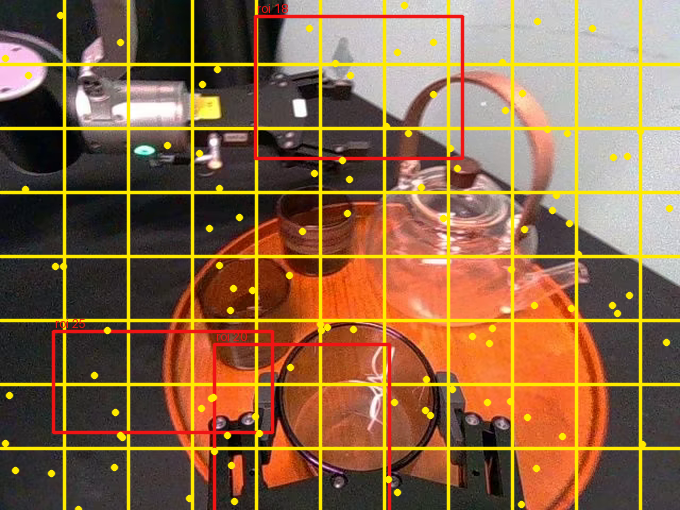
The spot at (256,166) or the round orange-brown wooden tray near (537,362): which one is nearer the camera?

the round orange-brown wooden tray near (537,362)

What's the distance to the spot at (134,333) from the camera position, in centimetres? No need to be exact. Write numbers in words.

thirty-four centimetres

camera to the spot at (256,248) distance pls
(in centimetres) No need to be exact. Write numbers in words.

forty-three centimetres

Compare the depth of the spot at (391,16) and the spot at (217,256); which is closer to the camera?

the spot at (217,256)

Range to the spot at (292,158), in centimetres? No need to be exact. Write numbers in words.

thirty-five centimetres

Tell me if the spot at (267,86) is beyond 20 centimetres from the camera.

yes

